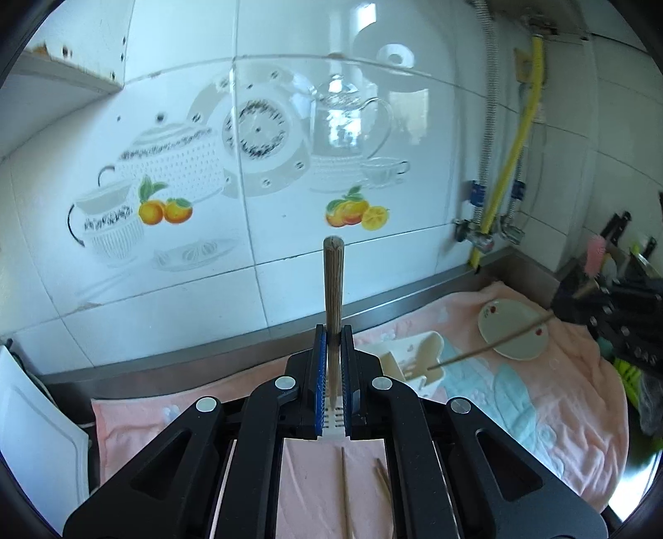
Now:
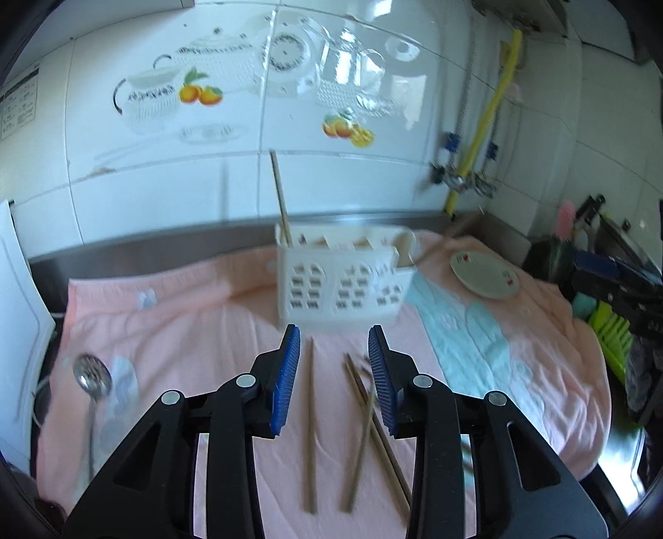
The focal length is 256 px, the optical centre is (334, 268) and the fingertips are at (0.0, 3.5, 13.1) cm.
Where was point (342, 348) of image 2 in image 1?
[372, 452]
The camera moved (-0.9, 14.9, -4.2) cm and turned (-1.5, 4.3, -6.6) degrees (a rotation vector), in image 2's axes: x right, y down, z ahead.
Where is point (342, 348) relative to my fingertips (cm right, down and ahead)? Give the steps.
In image 1: (372, 452)
Lens distortion: too large to triangulate
Estimated depth ≈ 35.0 cm
Right of the camera ≈ 1.2 cm
Down from the camera ≈ 11.3 cm
Offset = (right, down, depth) - fingertips = (1.2, 11.3, 35.0) - (0.0, 3.5, 13.1) = (1.2, 7.8, 21.9) cm
If I closed now, would that point be between the fingertips? no
